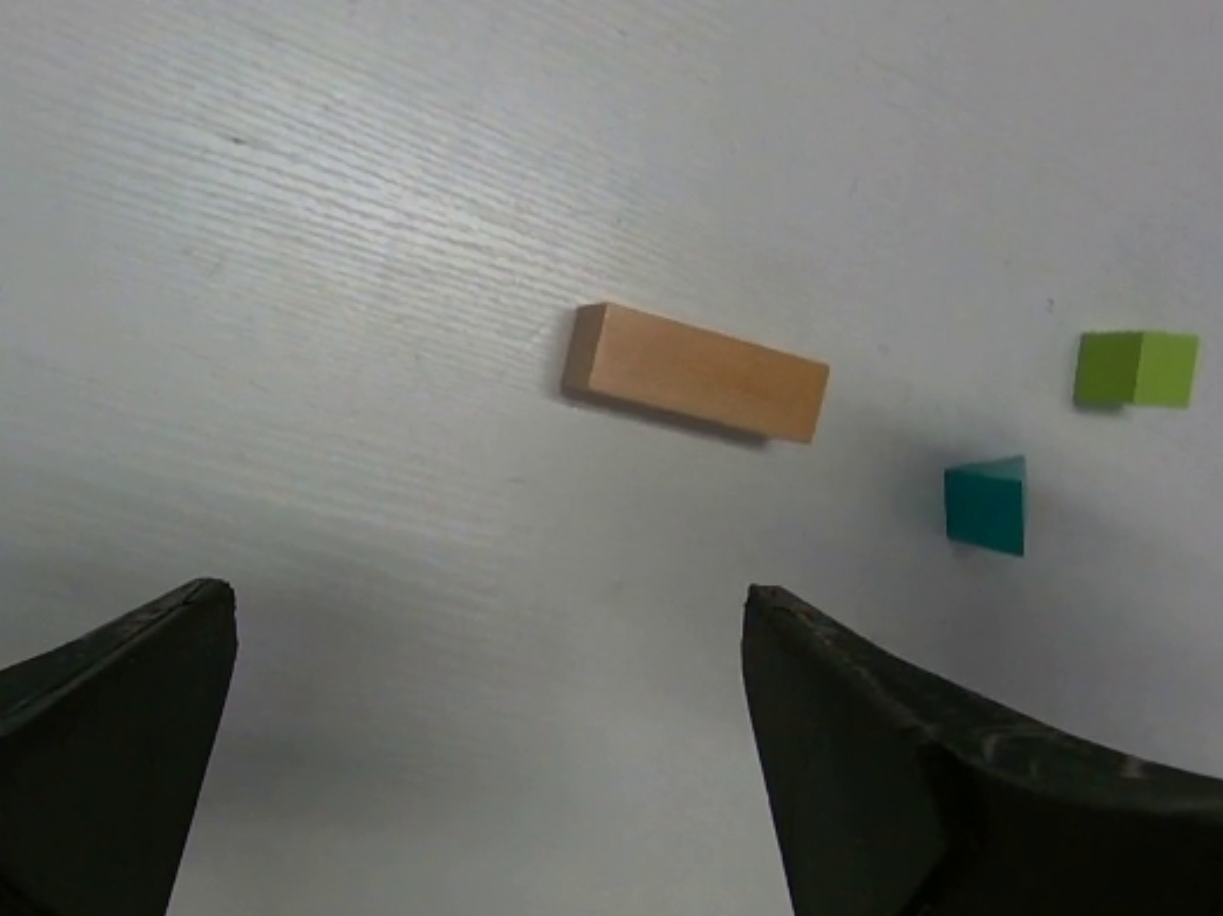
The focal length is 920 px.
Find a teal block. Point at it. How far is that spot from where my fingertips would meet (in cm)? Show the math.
Where the fingertips would meet: pixel (483, 604), depth ≈ 14.9 cm
Teal block: pixel (985, 493), depth ≈ 30.9 cm
Ahead = object depth - fingertip depth = 30.9 - 14.9 = 16.0 cm
Right of the fingertips ≈ 16.4 cm
Down from the fingertips ≈ -1.9 cm
Total distance = √(ahead² + right² + down²) = √(16.0² + 16.4² + (-1.9)²) = 23.0 cm
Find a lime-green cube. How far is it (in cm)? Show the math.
Pixel: (1125, 368)
Edges: (1137, 333), (1137, 404)
Apparent size = 404 - 333 = 71 px
True size ≈ 2.4 cm
Distance = focal length × true size / apparent size = 920 × 2.4 / 71 = 31.1 cm
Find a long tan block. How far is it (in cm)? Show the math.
Pixel: (636, 357)
Edges: (569, 343), (821, 400)
Apparent size = √((821 - 569)² + (400 - 343)²) = 258 px
True size ≈ 7.8 cm
Distance = focal length × true size / apparent size = 920 × 7.8 / 258 = 27.8 cm
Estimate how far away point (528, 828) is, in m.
0.30
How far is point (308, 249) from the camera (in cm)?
25.7
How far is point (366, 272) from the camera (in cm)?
26.2
